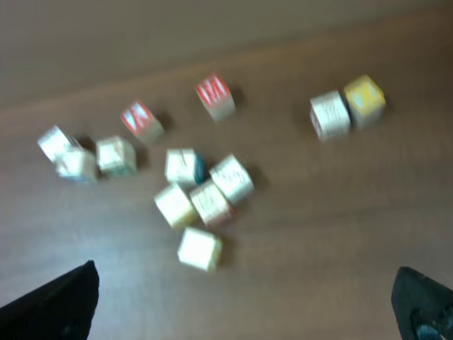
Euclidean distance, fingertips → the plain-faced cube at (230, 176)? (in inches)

The plain-faced cube at (230, 176) lies roughly 8.5 in from the fingertips.

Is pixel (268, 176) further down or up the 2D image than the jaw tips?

In the 2D image, pixel (268, 176) appears further up.

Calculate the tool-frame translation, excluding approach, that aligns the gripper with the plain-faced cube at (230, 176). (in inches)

In the gripper's own frame, pointing the fingers straight at the plain-faced cube at (230, 176) calls for a shift of 0.6 in to the left and 2.5 in down.

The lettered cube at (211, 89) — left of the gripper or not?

Yep

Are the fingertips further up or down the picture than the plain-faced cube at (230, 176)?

The fingertips are further down in the picture.

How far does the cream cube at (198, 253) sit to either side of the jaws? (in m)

To line the gripper up with the cream cube at (198, 253), it needs to move 0.045 m to the left.

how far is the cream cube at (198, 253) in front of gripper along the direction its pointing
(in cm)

The forward offset of the cream cube at (198, 253) from the gripper's fingertips along the tool axis is 15.7 cm.

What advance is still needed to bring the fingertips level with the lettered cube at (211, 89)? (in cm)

The gripper's remaining advance to be level with the lettered cube at (211, 89) is 28.2 cm.

